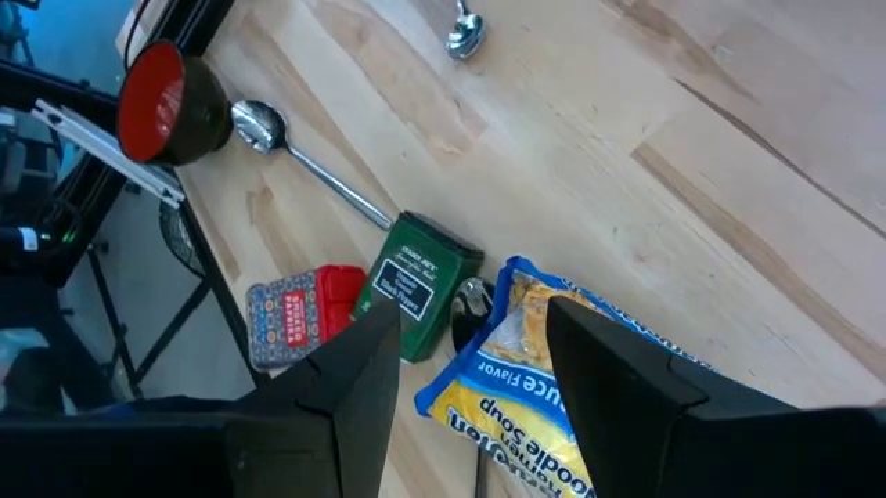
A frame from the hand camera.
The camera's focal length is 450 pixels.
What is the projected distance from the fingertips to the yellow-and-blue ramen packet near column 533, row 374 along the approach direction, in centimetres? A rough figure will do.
9cm
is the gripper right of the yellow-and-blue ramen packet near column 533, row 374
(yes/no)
No
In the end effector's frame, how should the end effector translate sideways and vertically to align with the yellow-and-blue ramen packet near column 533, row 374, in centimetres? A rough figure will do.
Right 3cm, down 8cm
